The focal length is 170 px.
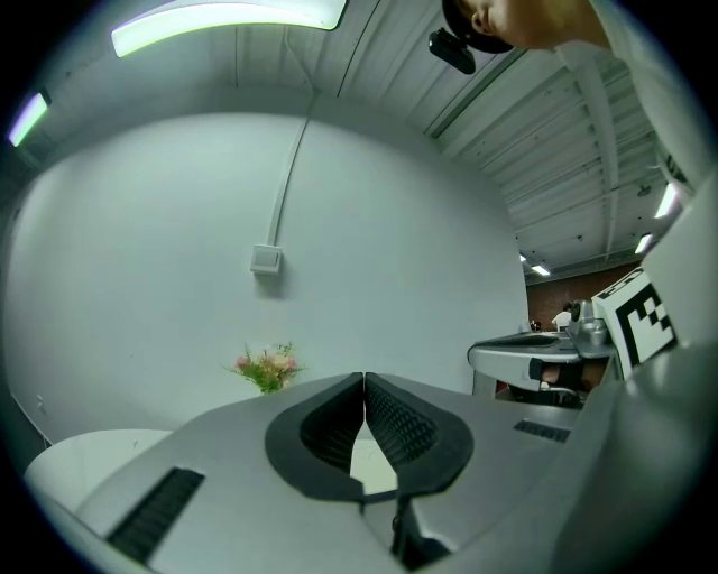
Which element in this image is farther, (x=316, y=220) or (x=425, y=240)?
(x=425, y=240)

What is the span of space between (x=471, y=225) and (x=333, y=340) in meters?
1.110

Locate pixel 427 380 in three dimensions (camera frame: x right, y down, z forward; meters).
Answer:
(0.293, 0.409, 0.670)

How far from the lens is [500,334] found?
94.0cm

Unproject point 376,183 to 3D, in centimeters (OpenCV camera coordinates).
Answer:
(7.0, -50.9, 73.9)

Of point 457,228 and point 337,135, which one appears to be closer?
point 337,135

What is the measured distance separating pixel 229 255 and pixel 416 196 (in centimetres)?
90.1

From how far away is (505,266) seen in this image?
109.4 cm

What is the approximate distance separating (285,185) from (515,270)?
1757mm

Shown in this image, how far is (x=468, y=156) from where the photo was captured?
1187 millimetres

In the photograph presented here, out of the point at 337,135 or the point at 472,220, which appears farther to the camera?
the point at 472,220

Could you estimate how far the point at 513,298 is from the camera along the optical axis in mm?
1078

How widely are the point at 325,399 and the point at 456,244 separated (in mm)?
1023

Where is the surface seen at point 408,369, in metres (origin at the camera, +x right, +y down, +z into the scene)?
(0.193, 0.333, 0.644)

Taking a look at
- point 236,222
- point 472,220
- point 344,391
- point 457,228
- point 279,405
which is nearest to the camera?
point 279,405

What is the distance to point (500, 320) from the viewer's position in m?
0.961

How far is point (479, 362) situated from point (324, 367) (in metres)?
0.507

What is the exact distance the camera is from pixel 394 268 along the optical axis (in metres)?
0.692

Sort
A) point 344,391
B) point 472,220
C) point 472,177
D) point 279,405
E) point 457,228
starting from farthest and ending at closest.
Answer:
point 472,177, point 472,220, point 457,228, point 344,391, point 279,405

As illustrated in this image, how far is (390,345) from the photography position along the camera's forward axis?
63.1 centimetres

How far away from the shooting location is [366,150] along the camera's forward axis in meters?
0.760

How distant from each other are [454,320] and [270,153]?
1.165 meters

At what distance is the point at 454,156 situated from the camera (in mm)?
1137
